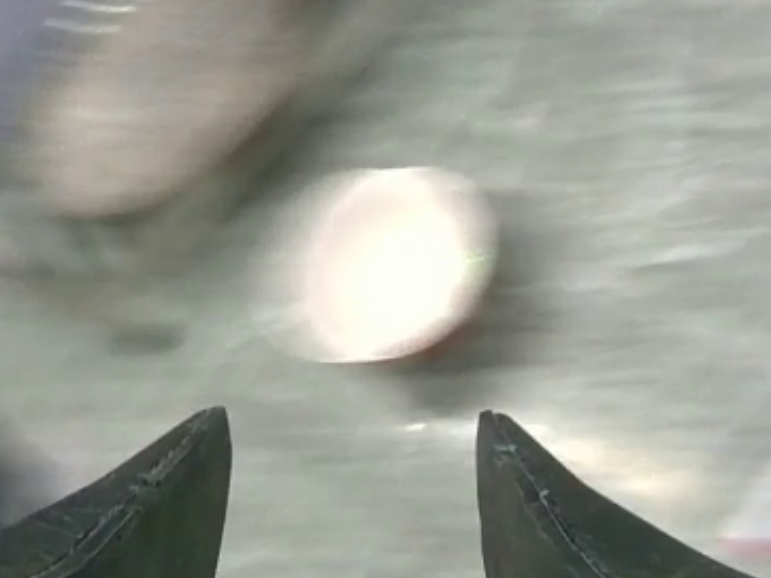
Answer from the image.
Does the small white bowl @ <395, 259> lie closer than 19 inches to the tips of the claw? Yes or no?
Yes.

